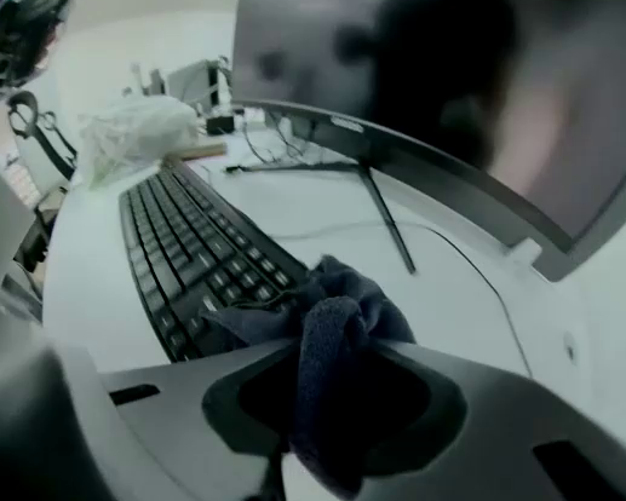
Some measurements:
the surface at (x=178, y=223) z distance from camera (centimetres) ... 19.1
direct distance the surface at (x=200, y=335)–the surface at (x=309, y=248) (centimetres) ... 13.3
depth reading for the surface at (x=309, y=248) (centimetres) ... 20.6
